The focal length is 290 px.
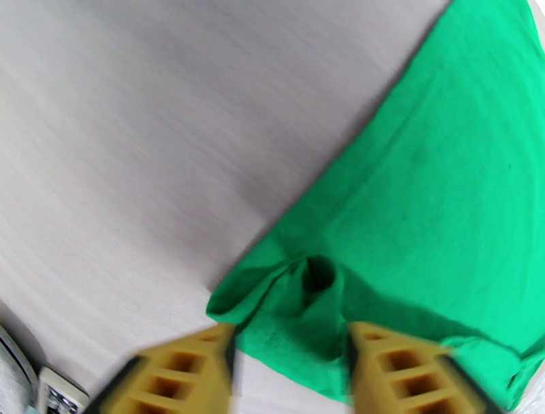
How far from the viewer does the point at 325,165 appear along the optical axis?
122mm

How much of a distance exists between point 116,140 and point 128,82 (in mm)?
25

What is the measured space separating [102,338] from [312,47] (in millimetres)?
174

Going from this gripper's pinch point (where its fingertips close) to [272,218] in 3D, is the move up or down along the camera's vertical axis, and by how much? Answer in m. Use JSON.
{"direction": "up", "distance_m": 0.042}

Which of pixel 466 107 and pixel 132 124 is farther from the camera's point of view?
pixel 466 107

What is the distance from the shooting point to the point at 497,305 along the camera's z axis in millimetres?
173

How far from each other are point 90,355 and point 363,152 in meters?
0.176

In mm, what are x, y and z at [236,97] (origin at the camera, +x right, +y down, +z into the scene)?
(-18, -43, 109)

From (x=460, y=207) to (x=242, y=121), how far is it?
5.09 inches

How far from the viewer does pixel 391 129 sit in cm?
12.5

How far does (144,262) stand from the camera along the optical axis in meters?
0.111

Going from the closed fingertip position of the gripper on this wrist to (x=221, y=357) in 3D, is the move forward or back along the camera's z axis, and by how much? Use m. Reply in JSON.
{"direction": "back", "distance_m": 0.024}

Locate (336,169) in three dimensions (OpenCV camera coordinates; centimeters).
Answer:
(2.5, -1.5, 12.2)

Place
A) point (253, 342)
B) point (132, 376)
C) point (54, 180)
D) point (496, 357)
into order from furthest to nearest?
point (496, 357) > point (253, 342) > point (54, 180) > point (132, 376)

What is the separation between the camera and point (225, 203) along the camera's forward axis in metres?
0.115

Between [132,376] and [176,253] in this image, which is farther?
[176,253]

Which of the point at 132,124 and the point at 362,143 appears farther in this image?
the point at 362,143

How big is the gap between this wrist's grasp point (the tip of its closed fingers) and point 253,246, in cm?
4.5

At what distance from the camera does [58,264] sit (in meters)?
0.101

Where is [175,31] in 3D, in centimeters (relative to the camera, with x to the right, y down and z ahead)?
(-4.5, -7.3, 9.9)

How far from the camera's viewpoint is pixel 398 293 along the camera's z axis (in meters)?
0.141

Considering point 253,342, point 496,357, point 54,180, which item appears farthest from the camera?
point 496,357

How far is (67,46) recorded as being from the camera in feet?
0.283

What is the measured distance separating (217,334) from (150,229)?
0.180 ft

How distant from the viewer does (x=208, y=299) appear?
0.120 meters

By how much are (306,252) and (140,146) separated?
0.084 m

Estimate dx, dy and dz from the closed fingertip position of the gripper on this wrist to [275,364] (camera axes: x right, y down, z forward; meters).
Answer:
(-0.005, 0.033, 0.038)
